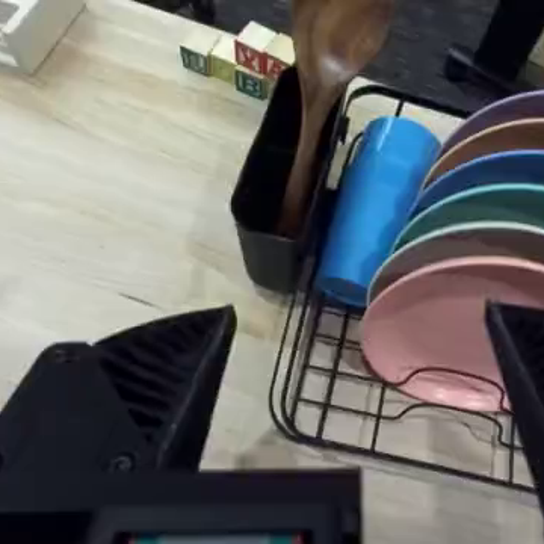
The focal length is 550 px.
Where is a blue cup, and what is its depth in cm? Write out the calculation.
Position in the image: (369, 204)
Endpoints: (332, 299), (408, 119)
Span in pixels = √((408 - 332)² + (299 - 119)²) = 195 px
Physical span ≈ 16.3 cm
Depth = focal length × physical span / span in pixels = 550 × 16.3 / 195 = 46.0 cm
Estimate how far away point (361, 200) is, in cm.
43.3
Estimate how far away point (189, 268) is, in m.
0.475
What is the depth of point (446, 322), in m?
0.402
